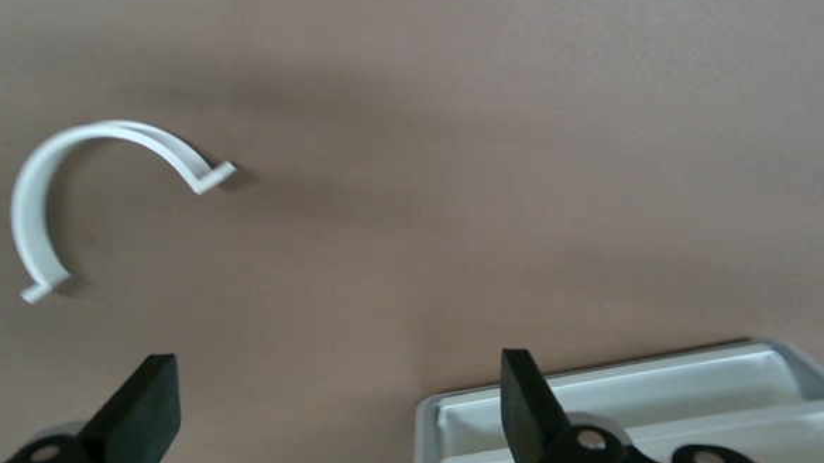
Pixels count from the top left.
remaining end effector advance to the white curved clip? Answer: 257 mm
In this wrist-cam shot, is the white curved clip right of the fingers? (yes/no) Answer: No
